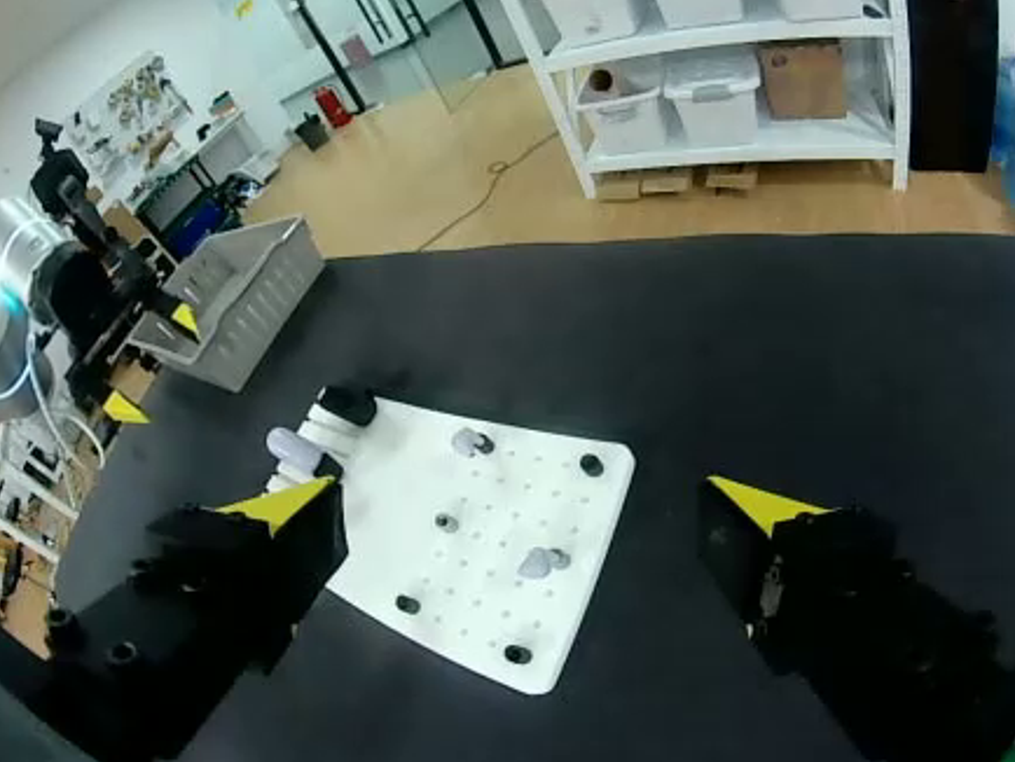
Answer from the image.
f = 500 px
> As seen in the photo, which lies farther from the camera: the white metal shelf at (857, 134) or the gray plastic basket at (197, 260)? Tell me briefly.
The farther one is the white metal shelf.
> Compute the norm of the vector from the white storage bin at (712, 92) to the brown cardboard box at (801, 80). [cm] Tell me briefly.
Just about 32.9 centimetres.
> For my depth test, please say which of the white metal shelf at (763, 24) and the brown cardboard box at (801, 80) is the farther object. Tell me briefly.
The brown cardboard box is the farther one.
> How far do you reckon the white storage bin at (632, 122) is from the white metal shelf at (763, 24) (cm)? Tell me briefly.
56.7 centimetres
